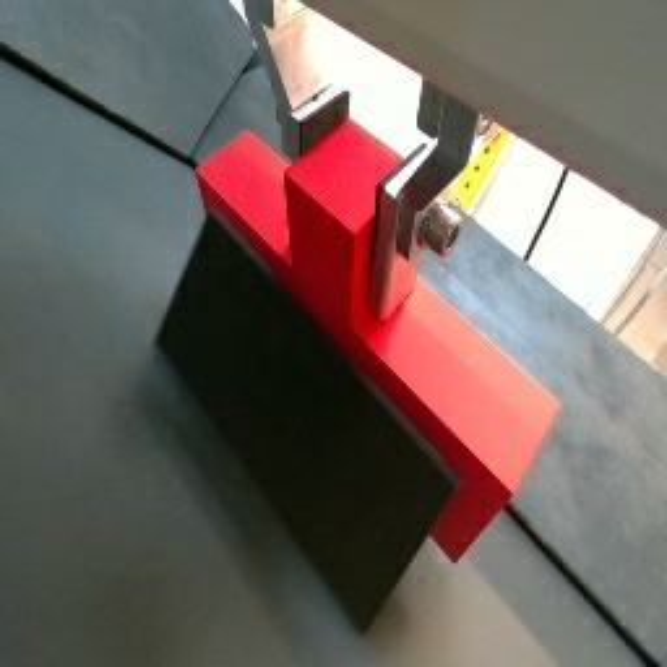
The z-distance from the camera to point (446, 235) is 11.0 cm.
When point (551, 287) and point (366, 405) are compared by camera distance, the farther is point (551, 287).
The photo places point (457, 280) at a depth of 41.7 cm.
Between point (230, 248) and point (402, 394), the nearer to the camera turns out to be point (402, 394).
